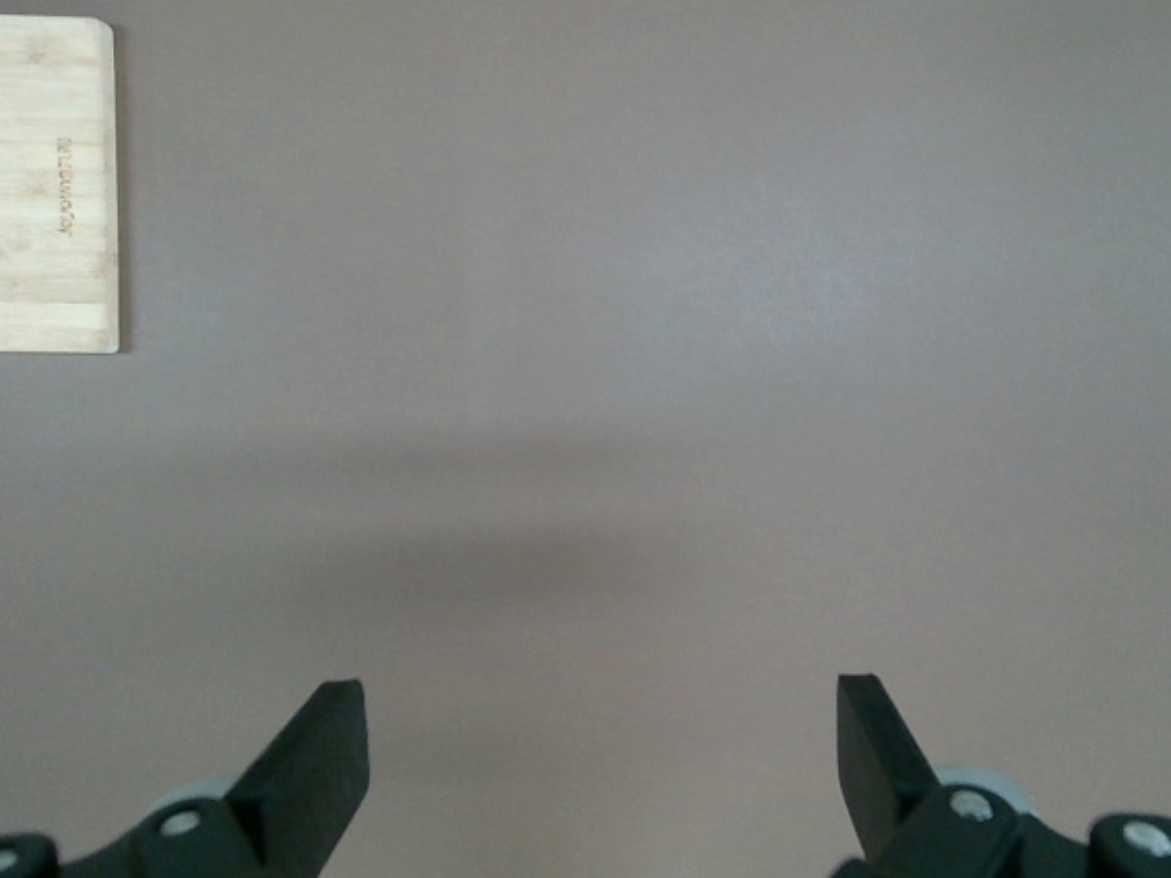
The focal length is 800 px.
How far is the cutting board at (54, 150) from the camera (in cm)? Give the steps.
Actual span ≈ 23.6 cm
Edges: (54, 19), (54, 350)
Span in the image = 350 − 19 = 331 px
Distance from the camera = focal length × actual span ÷ span in the image = 800 × 23.6 ÷ 331 = 57.0 cm
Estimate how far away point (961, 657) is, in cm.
60.9
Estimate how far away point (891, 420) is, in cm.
59.8
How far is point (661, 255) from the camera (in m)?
0.590
